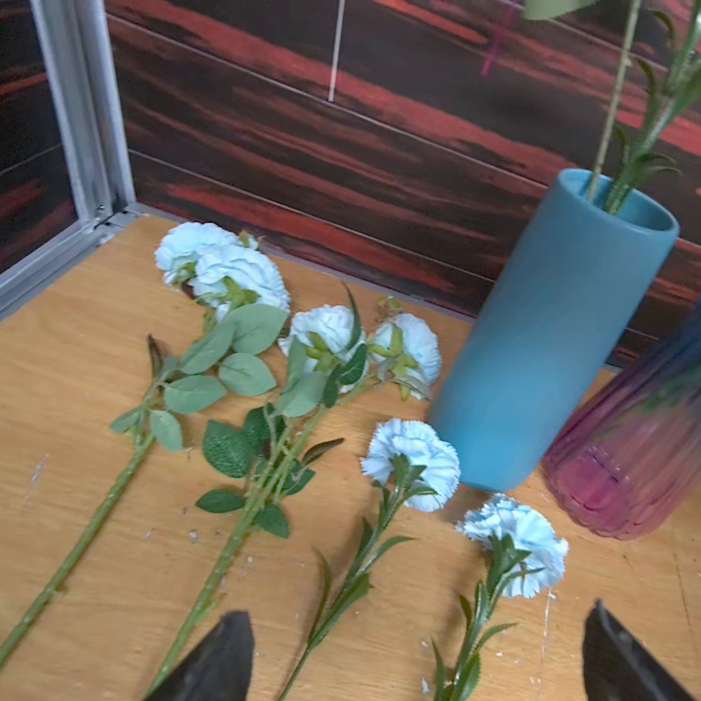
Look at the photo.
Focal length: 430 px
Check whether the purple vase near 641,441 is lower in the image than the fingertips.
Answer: No.
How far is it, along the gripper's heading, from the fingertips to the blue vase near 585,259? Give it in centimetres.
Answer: Approx. 17 cm.
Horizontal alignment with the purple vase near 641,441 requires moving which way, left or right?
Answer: Right.
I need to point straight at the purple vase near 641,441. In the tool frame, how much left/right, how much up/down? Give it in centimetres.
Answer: 16 cm right / 8 cm down.
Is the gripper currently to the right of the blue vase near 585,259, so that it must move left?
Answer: No.
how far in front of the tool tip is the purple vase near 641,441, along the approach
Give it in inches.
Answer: Approx. 7 in.
